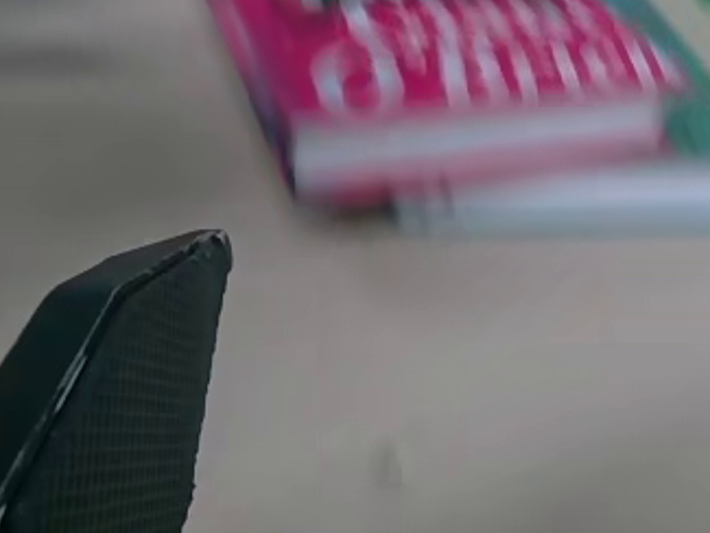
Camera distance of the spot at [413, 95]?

~28.5 cm

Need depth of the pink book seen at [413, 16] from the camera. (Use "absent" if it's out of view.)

~32.4 cm

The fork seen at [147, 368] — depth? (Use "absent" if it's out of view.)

absent

